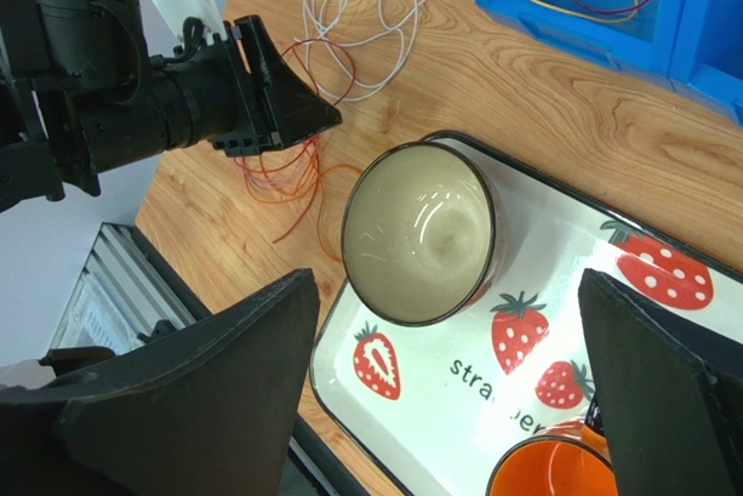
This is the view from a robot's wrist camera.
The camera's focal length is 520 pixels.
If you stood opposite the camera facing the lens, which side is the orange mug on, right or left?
left
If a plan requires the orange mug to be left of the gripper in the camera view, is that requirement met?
no
